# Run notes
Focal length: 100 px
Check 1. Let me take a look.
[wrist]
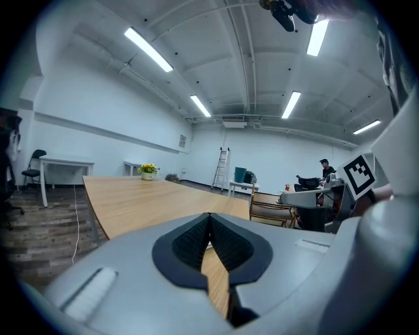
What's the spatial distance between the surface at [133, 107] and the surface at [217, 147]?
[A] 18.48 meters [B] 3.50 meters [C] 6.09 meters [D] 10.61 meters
B
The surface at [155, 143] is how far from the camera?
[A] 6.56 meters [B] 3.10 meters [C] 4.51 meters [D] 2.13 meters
B
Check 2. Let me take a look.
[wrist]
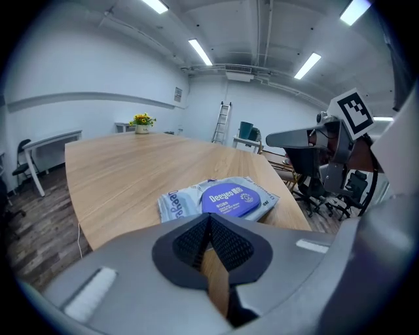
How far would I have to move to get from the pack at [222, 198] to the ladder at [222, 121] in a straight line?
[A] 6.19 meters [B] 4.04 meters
B
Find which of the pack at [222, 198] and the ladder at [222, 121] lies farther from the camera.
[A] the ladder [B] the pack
A
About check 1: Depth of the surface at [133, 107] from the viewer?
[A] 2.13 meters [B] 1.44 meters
A
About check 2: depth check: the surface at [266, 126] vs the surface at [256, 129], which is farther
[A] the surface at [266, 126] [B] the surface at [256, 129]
A
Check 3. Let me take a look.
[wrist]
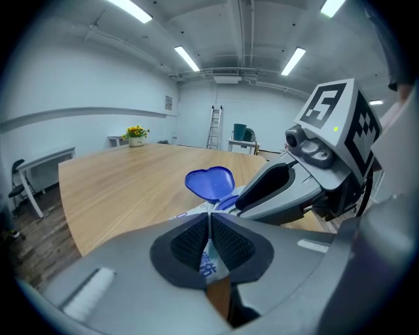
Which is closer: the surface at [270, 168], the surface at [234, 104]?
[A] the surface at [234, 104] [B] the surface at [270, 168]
B
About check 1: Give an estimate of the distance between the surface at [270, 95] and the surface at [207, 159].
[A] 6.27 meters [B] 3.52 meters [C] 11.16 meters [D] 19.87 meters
B
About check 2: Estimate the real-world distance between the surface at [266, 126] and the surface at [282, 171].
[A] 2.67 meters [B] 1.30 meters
A
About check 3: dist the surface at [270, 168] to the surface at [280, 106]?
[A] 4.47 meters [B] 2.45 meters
A
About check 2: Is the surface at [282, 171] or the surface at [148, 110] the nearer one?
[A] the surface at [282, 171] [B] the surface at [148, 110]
A
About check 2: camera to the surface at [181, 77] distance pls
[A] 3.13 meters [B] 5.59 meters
A
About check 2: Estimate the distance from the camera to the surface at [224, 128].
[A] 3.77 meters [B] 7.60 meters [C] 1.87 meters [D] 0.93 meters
A
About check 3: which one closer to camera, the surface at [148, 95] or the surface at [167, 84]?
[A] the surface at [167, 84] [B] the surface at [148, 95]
B
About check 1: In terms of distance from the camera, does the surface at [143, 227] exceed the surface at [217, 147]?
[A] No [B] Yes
A
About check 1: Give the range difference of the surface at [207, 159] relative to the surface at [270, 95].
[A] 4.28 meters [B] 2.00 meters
B
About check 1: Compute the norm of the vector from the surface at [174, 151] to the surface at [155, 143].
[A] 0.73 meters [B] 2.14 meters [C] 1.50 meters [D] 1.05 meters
D
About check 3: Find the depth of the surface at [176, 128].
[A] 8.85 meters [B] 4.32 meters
B
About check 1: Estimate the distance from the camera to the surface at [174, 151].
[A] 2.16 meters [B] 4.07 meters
B
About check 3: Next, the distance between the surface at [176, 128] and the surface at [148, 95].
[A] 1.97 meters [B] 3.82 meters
A
